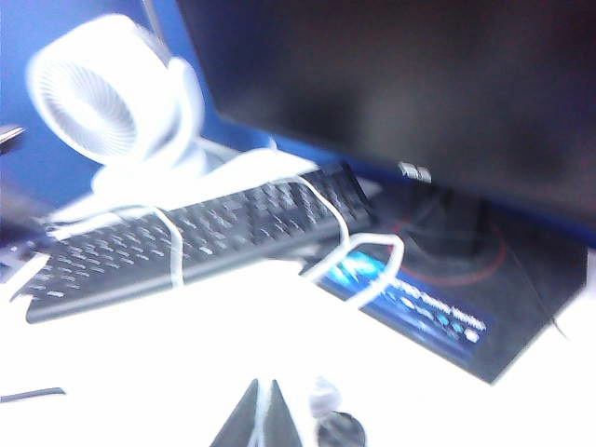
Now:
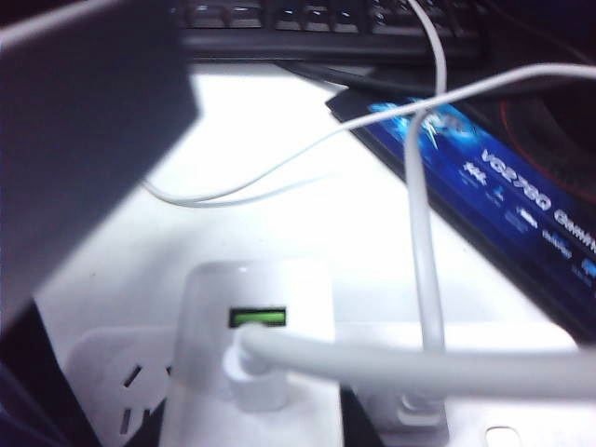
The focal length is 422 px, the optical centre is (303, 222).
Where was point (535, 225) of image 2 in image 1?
[412, 307]
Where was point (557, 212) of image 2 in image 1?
[423, 296]
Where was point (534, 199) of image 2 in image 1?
[410, 293]
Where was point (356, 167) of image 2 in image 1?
[320, 303]
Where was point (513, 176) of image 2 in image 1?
[399, 284]
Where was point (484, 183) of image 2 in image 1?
[384, 292]
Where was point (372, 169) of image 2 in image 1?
[328, 302]
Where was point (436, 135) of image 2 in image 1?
[356, 275]
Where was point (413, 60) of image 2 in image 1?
[337, 236]
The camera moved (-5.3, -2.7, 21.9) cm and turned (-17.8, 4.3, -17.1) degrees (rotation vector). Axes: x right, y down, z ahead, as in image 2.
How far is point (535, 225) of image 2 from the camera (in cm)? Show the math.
Same point in image 1: (412, 307)
Lens distortion: small
Without the rotation = (412, 307) rotated by (17.8, -4.3, 17.1) degrees = (367, 199)
Disparity in x = 367 - 535 = -168 px
Pixels from centre = 367 - 303 = 64 px
Depth = (focal length × move right - pixels from centre × move ahead) / disparity = (422 × (-5.3) - 64 × 21.9) / (-168) = (-2236.6 - 1401.6) / (-168) = -3638.2 / (-168) = 21.7 cm
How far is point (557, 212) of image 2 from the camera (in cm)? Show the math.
Same point in image 1: (423, 296)
Lens distortion: small
Without the rotation = (423, 296) rotated by (17.8, -4.3, 17.1) degrees = (381, 192)
Disparity in x = 381 - 557 = -176 px
Pixels from centre = 381 - 303 = 78 px
Depth = (focal length × move right - pixels from centre × move ahead) / disparity = (422 × (-5.3) - 78 × 21.9) / (-176) = (-2236.6 - 1708.2) / (-176) = -3944.8 / (-176) = 22.4 cm
